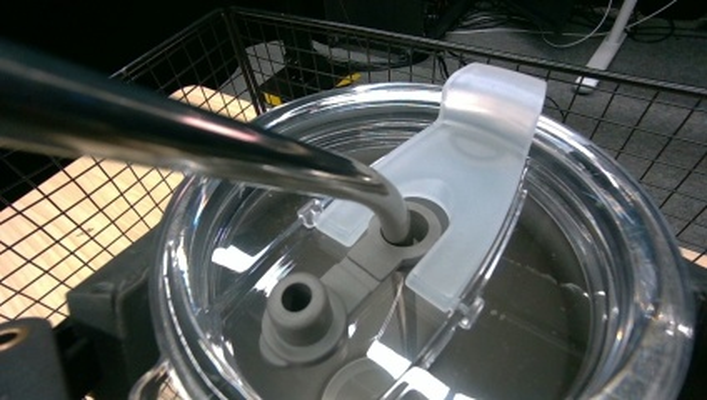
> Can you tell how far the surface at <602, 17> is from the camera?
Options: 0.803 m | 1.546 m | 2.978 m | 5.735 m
1.546 m
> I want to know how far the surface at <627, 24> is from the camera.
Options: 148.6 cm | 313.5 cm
148.6 cm
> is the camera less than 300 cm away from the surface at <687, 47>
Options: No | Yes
Yes
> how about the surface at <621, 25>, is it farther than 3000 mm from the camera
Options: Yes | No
No
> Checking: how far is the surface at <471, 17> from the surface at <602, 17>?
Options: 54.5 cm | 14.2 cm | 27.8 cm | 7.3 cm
54.5 cm
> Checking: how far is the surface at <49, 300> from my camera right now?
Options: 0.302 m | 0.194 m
0.302 m
